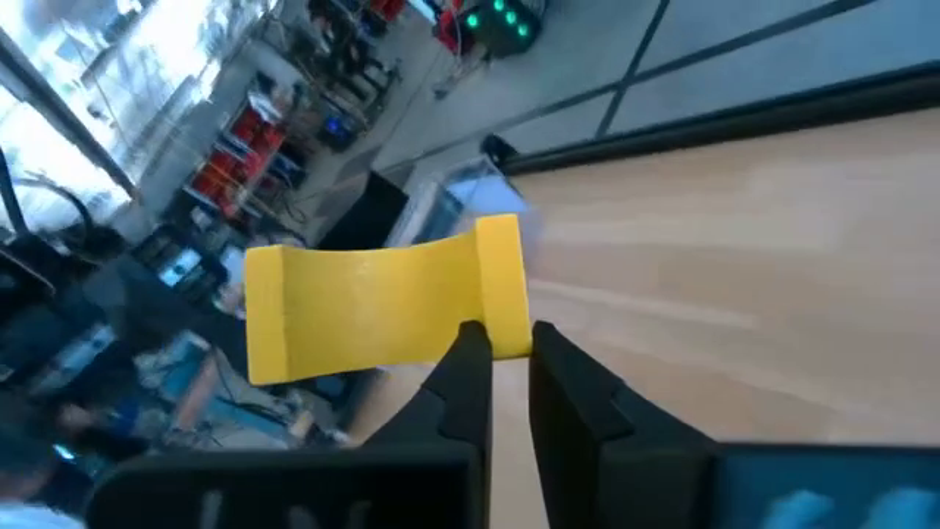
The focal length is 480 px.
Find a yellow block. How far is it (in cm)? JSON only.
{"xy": [354, 310], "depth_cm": 11.8}
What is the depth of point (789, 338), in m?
0.276
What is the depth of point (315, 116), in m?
5.361
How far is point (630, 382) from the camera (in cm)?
34.3
